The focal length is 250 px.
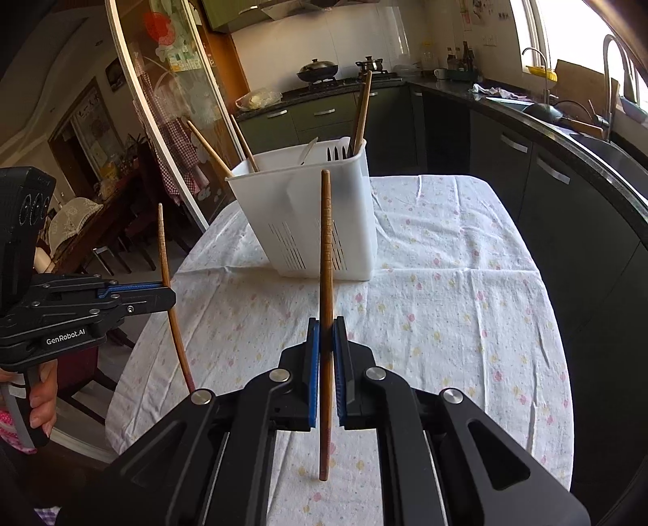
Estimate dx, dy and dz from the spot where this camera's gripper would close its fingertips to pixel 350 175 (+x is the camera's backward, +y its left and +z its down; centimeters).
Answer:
(-7.1, -2.2, -11.4)

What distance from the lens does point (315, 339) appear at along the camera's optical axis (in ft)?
0.331

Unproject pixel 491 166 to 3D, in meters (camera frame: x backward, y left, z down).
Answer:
(-0.692, -0.611, -0.362)

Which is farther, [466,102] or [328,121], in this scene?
[328,121]

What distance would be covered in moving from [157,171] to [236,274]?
4.958ft

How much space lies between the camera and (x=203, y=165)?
123.3 centimetres

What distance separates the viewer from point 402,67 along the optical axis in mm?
1570

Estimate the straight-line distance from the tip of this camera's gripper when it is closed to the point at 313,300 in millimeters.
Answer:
172

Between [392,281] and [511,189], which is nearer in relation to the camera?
[392,281]

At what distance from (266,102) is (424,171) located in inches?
50.69

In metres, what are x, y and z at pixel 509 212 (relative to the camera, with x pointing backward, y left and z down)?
(-0.652, -0.630, -0.185)

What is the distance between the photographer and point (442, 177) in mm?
437

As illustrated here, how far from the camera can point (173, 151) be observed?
1.022 metres

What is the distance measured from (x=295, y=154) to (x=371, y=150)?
67.44 inches

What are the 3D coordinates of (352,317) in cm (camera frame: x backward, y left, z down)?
(-27.1, -3.4, 5.6)

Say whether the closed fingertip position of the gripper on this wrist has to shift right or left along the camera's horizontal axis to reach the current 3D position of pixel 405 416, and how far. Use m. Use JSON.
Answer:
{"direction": "right", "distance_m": 0.022}

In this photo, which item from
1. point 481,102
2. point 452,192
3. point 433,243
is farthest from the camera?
point 481,102

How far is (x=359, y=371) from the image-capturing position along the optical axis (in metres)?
0.085

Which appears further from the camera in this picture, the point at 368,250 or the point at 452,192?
the point at 452,192

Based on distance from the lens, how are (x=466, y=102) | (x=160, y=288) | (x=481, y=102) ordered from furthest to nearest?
(x=466, y=102) → (x=481, y=102) → (x=160, y=288)

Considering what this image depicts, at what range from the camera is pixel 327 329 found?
11.4 cm

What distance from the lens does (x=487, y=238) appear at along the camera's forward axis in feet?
0.979

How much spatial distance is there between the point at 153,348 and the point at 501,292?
484 mm

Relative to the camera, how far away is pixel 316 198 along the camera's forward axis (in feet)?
0.745

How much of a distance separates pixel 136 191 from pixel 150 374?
2.154m

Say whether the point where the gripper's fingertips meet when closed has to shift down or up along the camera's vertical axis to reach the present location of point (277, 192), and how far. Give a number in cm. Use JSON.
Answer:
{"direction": "up", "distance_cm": 10.9}

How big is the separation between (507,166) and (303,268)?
748 millimetres
